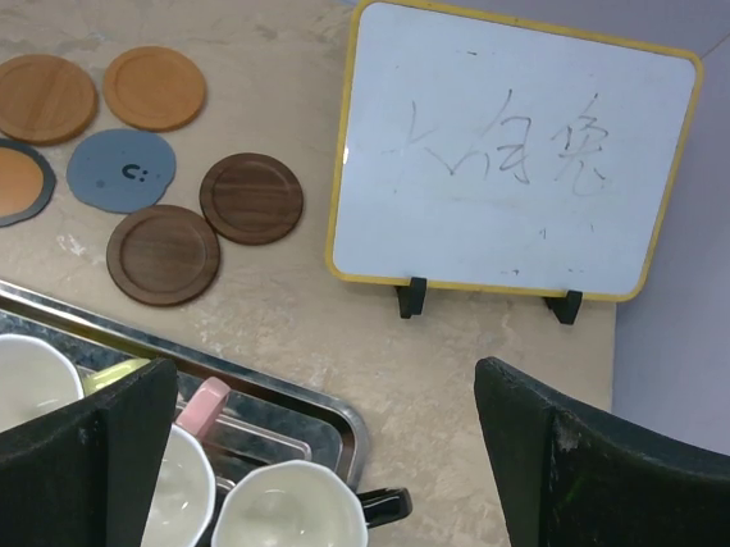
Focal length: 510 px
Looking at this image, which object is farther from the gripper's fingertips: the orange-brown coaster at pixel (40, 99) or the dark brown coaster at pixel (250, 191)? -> the orange-brown coaster
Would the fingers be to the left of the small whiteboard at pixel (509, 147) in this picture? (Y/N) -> Y
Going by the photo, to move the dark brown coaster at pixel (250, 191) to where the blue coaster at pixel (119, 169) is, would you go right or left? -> left
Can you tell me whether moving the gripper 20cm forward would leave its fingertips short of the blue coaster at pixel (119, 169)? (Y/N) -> Y
